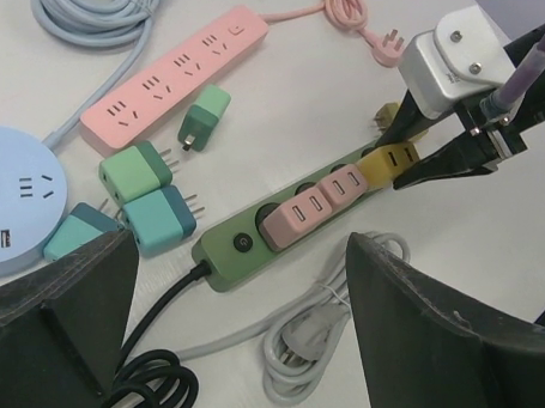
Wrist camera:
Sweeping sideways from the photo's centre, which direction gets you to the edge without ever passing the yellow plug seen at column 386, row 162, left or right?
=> Left.
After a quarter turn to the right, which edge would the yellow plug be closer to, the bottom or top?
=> Bottom.
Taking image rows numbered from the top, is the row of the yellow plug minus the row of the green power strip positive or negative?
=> Negative.
